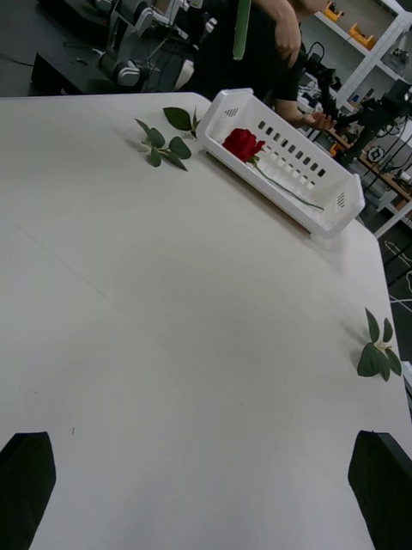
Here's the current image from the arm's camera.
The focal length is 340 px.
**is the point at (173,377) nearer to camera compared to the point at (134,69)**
Yes

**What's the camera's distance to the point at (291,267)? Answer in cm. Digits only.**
58.1

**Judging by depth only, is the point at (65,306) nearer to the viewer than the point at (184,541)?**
No

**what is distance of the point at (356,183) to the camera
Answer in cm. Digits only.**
79.3

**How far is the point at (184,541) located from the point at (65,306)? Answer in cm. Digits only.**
20.0

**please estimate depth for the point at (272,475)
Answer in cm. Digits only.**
29.3

